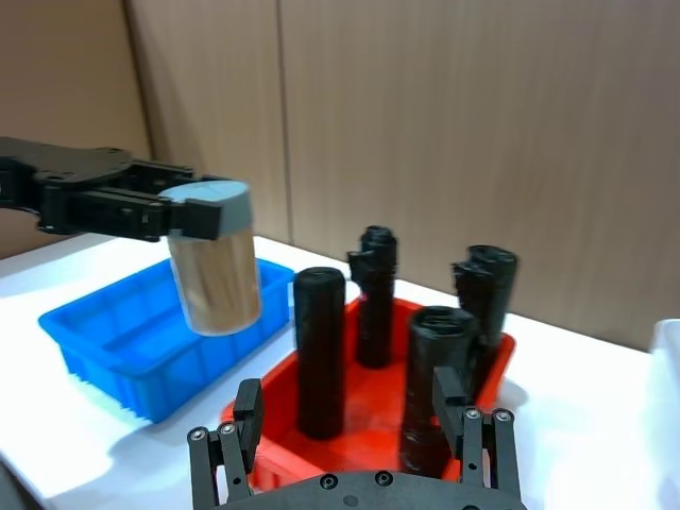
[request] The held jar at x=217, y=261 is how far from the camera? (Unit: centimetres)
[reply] It's 23 cm away.
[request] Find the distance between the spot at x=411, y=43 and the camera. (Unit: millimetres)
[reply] That's 530 mm.
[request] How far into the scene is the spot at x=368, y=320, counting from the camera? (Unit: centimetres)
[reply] 45 cm from the camera.
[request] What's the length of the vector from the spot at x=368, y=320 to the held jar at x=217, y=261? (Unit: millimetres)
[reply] Around 251 mm, point to point.
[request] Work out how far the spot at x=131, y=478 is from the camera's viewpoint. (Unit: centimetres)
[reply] Somewhere near 35 cm.
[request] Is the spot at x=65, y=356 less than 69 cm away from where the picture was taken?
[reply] Yes.
